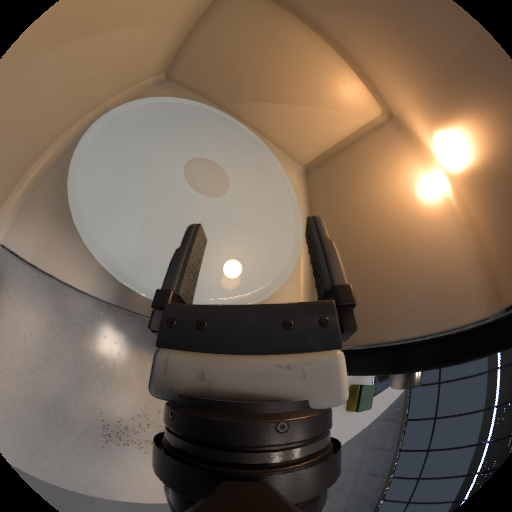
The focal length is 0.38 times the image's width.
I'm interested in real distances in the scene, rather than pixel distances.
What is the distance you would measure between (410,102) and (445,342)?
0.220 m

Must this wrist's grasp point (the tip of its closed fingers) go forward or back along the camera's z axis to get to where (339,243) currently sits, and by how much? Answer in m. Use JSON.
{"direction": "forward", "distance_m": 0.104}

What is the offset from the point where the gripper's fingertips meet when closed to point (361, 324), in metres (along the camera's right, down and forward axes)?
(0.108, 0.088, 0.040)

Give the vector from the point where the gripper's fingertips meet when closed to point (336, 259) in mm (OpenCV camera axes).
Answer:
(42, 20, -36)

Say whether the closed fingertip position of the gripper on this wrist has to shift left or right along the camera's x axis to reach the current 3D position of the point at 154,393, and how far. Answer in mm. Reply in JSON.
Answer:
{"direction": "left", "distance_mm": 34}

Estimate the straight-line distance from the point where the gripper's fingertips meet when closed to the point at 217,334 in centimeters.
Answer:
8.1

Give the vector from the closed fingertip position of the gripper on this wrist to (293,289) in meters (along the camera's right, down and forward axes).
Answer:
(0.048, 0.061, 0.110)

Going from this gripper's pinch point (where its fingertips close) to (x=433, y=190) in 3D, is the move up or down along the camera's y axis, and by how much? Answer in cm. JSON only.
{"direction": "up", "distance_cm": 5.3}

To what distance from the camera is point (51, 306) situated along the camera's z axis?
0.100 m

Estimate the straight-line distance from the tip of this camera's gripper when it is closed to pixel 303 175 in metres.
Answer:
0.282

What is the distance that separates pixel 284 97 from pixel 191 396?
13.90 inches

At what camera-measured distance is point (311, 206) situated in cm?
30.5

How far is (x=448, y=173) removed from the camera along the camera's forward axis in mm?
113

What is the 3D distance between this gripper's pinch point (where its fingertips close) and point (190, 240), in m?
0.042

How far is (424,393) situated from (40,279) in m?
7.220

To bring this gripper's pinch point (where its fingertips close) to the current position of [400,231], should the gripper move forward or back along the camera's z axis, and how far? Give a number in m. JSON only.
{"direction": "forward", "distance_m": 0.038}

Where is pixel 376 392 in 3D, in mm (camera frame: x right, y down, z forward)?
(358, 406, 399)

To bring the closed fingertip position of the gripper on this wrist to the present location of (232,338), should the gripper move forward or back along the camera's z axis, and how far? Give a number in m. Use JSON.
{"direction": "back", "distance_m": 0.066}

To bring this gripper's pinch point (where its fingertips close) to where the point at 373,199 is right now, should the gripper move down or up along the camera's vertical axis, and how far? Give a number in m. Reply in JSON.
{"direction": "up", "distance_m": 0.053}

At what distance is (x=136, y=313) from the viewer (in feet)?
0.406
